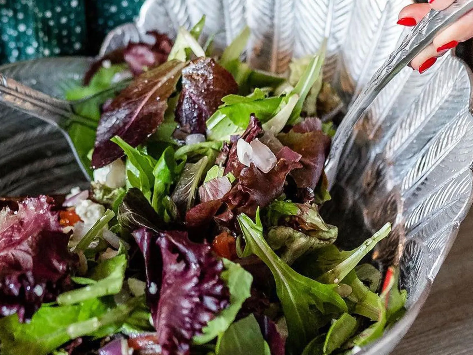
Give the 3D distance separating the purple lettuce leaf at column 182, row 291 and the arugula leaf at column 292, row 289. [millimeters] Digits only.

65

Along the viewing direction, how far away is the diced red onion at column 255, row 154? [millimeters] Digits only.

533

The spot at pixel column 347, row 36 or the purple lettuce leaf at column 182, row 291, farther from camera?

spot at pixel column 347, row 36

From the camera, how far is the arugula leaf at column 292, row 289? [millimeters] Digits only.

492

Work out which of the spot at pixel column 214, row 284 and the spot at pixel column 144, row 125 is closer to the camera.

spot at pixel column 214, row 284

